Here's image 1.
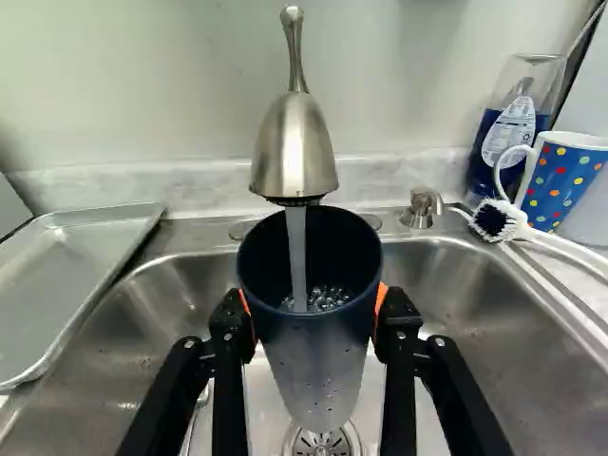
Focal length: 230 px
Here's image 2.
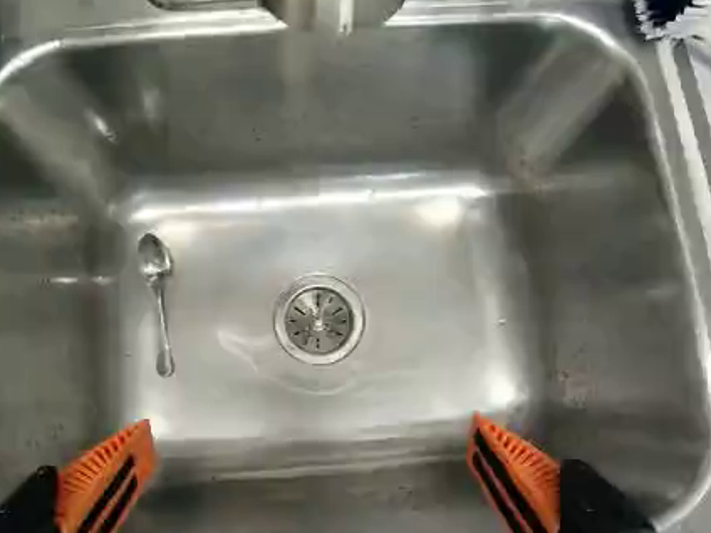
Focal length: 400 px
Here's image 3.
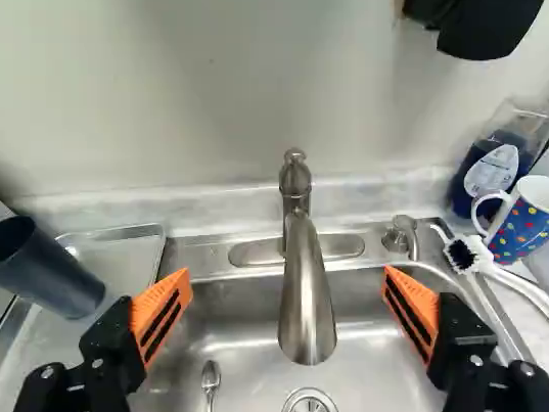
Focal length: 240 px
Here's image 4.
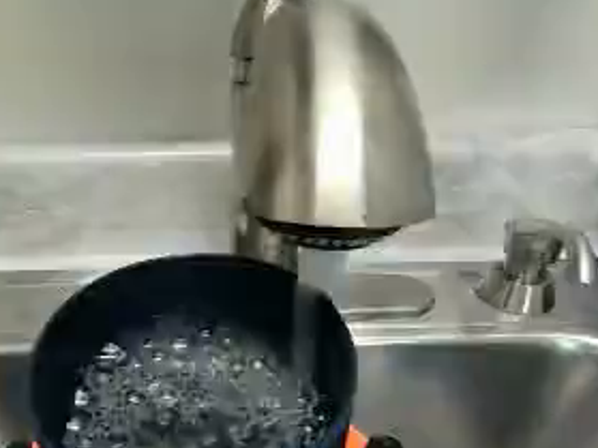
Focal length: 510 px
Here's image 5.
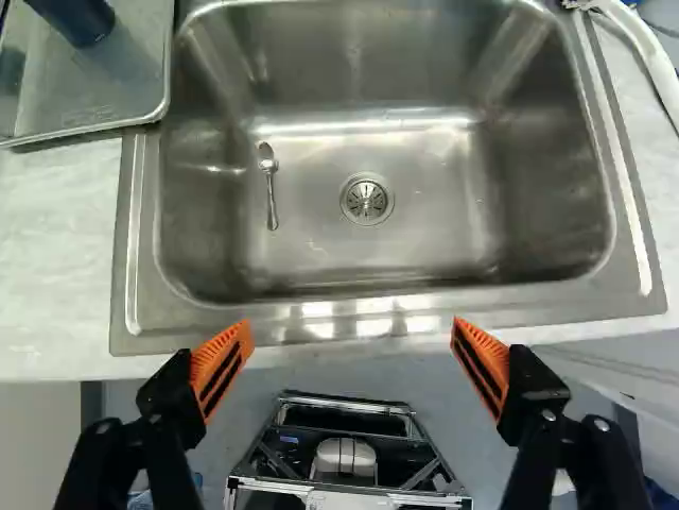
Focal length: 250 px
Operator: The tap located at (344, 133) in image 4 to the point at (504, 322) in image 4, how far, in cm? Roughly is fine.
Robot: 32 centimetres
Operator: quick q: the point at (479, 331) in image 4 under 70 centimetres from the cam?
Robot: Yes
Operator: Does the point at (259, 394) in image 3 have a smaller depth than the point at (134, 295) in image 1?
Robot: No
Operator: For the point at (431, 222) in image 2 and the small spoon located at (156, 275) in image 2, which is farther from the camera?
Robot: The point at (431, 222) in image 2
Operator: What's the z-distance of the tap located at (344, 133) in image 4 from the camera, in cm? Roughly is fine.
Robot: 13 centimetres
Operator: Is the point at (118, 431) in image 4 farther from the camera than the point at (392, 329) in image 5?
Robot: No
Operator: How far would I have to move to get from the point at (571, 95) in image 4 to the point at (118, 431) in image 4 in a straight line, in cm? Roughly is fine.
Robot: 47 centimetres
